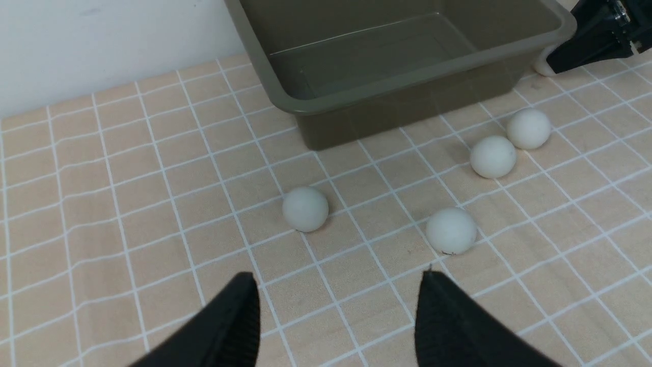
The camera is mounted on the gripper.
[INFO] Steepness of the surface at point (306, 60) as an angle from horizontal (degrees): 0
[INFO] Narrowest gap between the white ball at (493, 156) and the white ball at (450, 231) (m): 0.06
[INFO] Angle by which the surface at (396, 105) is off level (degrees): 76
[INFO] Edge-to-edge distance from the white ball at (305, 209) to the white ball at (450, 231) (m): 0.08
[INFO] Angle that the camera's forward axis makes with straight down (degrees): 38
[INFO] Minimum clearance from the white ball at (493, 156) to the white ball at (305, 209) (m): 0.14
